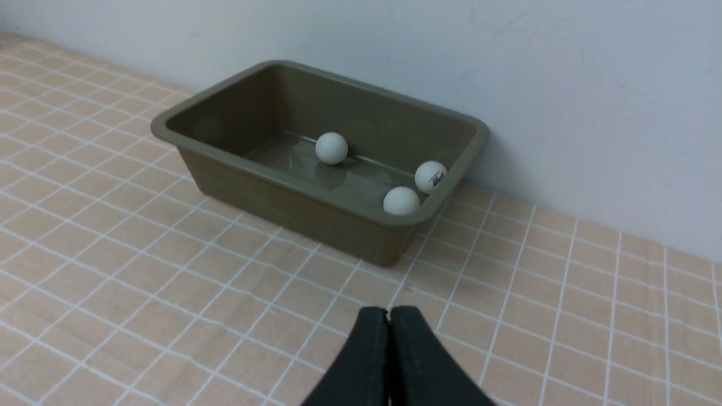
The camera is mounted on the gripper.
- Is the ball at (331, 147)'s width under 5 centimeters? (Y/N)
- Y.
